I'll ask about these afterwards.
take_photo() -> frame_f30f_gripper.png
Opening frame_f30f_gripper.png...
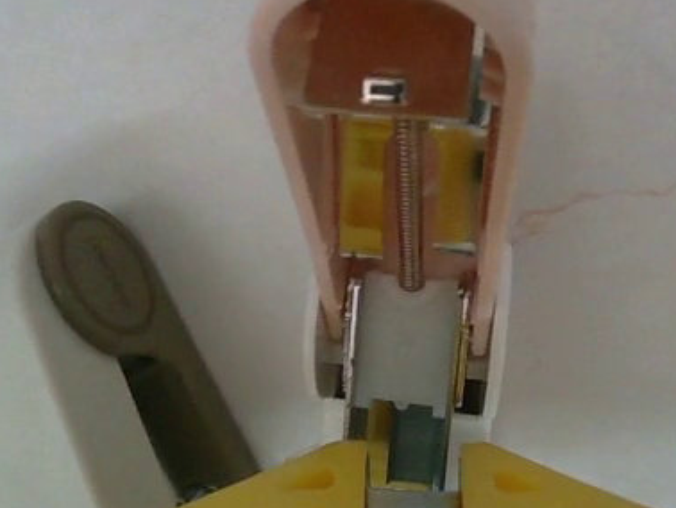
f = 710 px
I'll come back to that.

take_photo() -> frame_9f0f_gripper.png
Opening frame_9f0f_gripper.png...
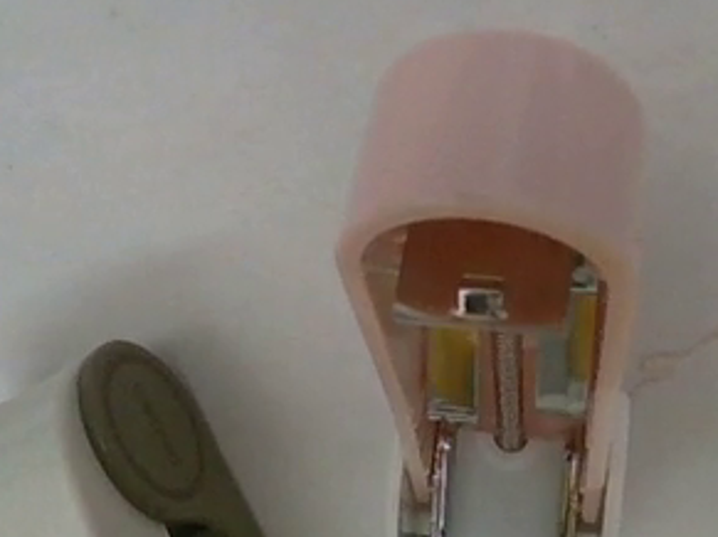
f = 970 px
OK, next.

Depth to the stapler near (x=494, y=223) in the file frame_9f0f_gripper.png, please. About 70 millimetres.
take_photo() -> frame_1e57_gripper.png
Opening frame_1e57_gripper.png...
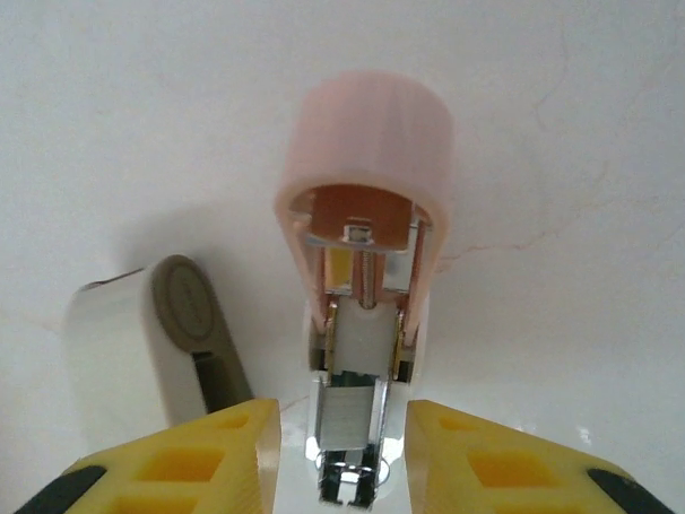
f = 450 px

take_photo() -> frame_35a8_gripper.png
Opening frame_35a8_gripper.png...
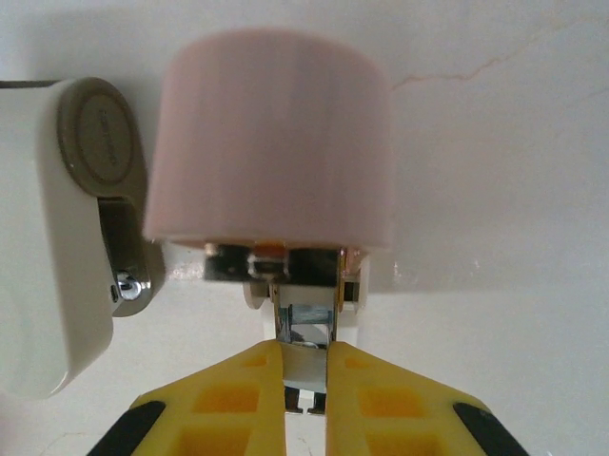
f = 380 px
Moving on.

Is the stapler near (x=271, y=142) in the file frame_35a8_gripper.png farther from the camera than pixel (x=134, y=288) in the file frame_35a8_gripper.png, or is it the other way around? Pixel (x=134, y=288) in the file frame_35a8_gripper.png.
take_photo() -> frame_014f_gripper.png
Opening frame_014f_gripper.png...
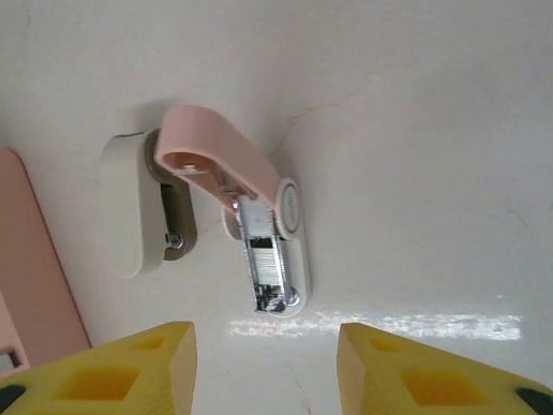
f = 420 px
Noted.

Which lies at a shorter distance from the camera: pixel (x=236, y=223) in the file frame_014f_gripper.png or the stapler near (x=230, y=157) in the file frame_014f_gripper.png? The stapler near (x=230, y=157) in the file frame_014f_gripper.png.
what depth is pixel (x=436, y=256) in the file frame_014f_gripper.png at About 173 millimetres.
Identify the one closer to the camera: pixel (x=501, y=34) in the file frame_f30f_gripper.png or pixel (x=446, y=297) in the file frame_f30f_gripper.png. Pixel (x=501, y=34) in the file frame_f30f_gripper.png.
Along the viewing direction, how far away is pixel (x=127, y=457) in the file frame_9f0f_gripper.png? About 121 millimetres.
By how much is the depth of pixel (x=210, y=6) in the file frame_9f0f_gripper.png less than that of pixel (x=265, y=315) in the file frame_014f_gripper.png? 69 millimetres.
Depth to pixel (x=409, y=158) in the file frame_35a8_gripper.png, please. About 92 millimetres.
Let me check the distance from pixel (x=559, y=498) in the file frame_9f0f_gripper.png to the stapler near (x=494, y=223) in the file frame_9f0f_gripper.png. About 51 millimetres.
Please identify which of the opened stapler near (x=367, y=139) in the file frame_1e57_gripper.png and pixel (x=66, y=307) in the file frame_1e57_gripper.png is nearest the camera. The opened stapler near (x=367, y=139) in the file frame_1e57_gripper.png.
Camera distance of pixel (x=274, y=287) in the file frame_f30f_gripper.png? About 122 millimetres.
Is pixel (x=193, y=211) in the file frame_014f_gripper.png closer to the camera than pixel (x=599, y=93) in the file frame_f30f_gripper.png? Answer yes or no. No.
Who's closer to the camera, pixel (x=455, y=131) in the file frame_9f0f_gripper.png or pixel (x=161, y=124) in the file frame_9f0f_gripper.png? Pixel (x=455, y=131) in the file frame_9f0f_gripper.png.
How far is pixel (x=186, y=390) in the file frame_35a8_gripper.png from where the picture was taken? About 67 millimetres.
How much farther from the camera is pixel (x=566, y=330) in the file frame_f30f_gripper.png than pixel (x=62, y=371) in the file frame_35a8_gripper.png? 38 millimetres.
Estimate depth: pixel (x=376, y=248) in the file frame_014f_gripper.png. About 181 millimetres.
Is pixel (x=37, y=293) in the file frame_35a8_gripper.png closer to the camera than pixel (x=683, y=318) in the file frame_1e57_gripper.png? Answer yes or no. Yes.
